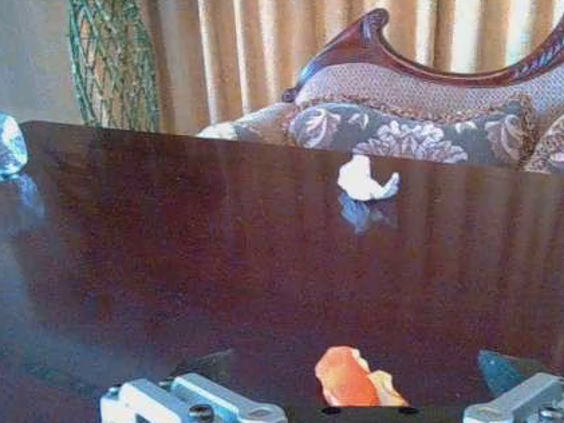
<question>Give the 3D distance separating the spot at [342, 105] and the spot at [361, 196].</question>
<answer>1164 mm</answer>
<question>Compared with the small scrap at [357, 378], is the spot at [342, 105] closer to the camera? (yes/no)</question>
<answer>no</answer>
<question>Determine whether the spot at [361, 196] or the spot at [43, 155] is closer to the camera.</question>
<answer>the spot at [361, 196]</answer>
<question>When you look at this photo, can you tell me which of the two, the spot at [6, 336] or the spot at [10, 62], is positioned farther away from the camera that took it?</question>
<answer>the spot at [10, 62]</answer>
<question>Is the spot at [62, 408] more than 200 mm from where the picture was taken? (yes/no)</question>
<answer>yes</answer>
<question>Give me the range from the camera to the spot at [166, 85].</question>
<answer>2820 mm</answer>
